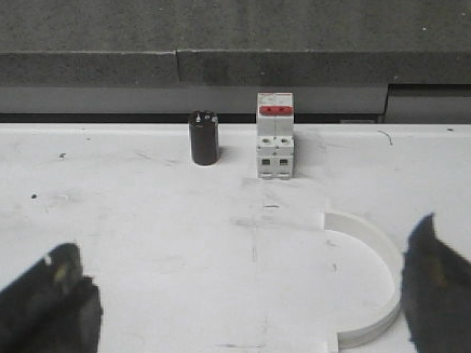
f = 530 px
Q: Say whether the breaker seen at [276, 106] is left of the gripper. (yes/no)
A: No.
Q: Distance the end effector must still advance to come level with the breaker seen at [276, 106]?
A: ~388 mm.
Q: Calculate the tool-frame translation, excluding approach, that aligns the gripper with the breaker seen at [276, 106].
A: Right by 33 mm; down by 84 mm.
